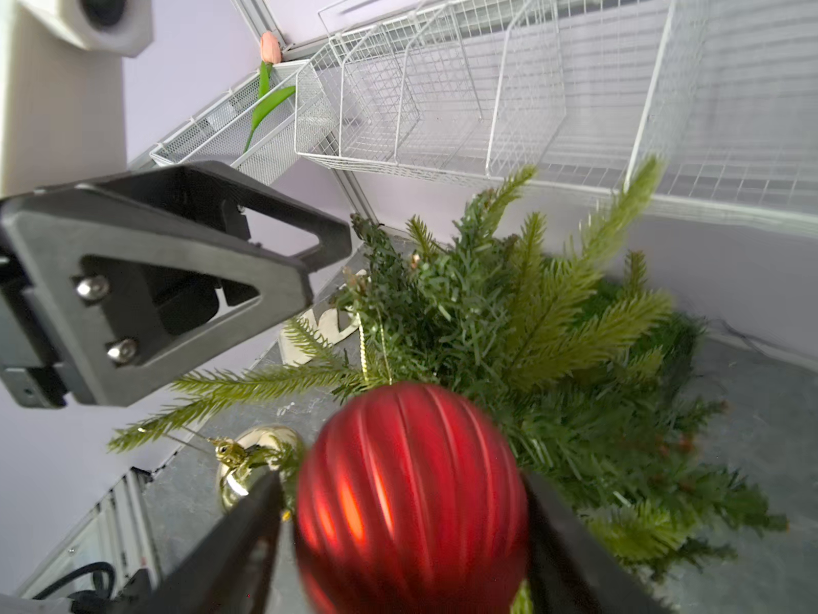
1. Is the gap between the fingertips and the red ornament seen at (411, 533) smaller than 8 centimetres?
yes
